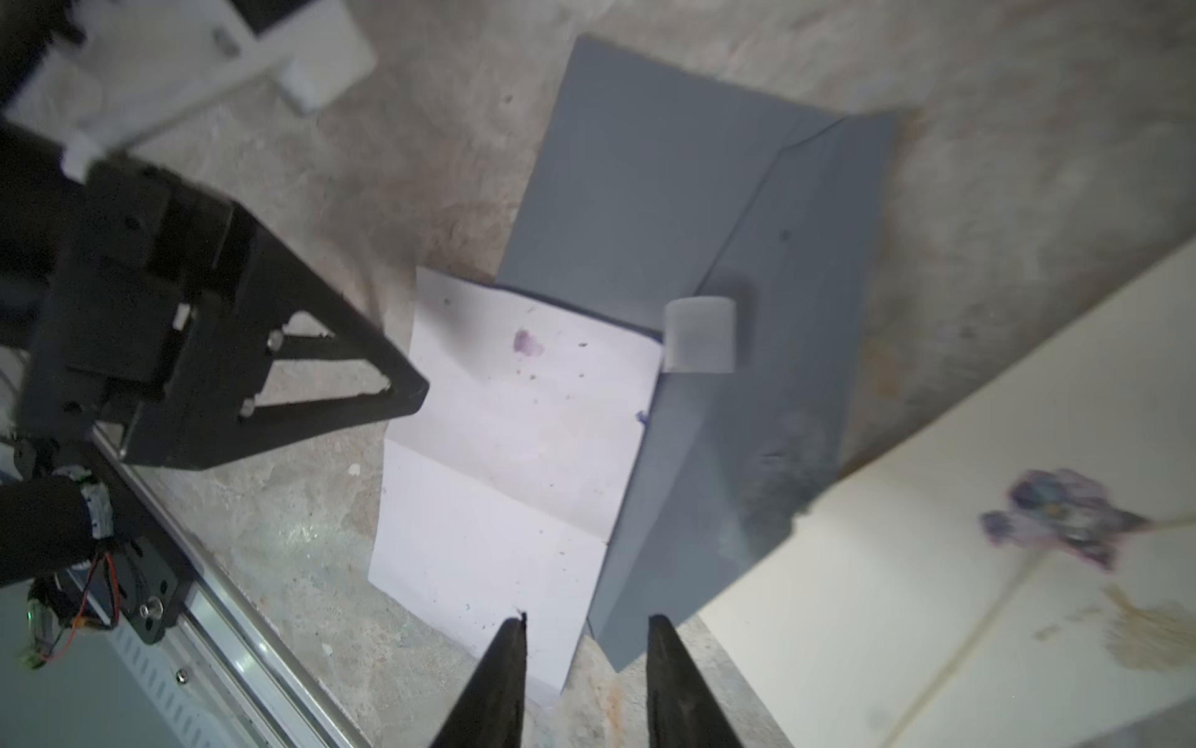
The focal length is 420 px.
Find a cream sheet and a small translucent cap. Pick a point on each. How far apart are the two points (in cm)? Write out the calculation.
Cream sheet: pixel (970, 550), depth ≈ 14.5 cm
Small translucent cap: pixel (699, 334), depth ≈ 16.9 cm
Offset across the image ≈ 11.4 cm
Depth offset = 16.9 - 14.5 = 2.4 cm
Distance = sqrt(offset across the image^2 + depth offset^2) = sqrt(11.4^2 + 2.4^2) = 11.6 cm
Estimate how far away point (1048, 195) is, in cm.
13.3
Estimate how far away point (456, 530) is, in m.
0.22
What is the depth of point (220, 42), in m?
0.12
